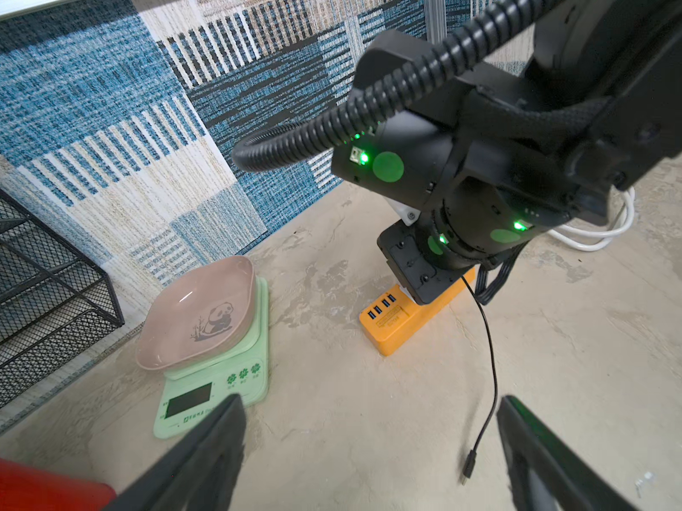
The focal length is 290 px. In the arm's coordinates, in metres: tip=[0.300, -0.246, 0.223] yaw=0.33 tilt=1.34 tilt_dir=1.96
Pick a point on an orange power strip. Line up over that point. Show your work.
Orange power strip: at (392, 318)
Spot straight below the gripper: below the picture
Gap right in the picture ≈ -0.023 m
Gap up in the picture ≈ 0.158 m
Picture right, in the arm's axes = (cos(yaw), sin(yaw)) = (cos(0.33), sin(0.33)) = (0.946, 0.324)
Picture up, in the arm's axes = (-sin(yaw), cos(yaw)) = (-0.324, 0.946)
Move = gap right · picture right + gap up · picture up = -0.023 · (0.946, 0.324) + 0.158 · (-0.324, 0.946) = (-0.073, 0.142) m
Goal = tip + move = (0.300, -0.246) + (-0.073, 0.142) = (0.227, -0.104) m
Length of the move = √((-0.073)² + 0.142²) = 0.160 m
Lined up before moving (within 0.02 m)? 0.160 ≥ 0.02, so no
